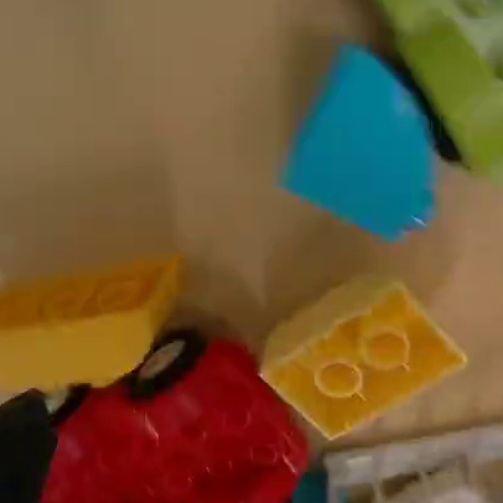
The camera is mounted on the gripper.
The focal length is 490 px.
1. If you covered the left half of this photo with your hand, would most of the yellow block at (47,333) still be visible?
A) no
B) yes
A)
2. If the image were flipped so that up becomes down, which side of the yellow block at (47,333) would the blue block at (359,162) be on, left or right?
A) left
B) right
B)
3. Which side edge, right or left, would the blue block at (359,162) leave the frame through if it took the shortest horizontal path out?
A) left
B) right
B)
